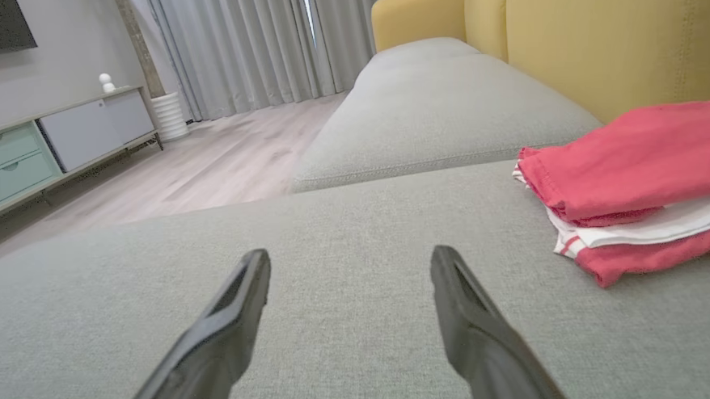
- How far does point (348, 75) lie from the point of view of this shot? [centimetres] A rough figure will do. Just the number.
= 372
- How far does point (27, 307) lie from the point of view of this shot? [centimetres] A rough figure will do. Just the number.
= 37
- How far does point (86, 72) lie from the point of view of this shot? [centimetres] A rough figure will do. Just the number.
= 283
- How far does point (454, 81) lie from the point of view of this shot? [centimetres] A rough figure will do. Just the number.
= 101
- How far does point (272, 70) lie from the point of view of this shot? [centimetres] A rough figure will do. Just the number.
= 379
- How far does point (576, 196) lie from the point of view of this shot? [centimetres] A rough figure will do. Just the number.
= 29
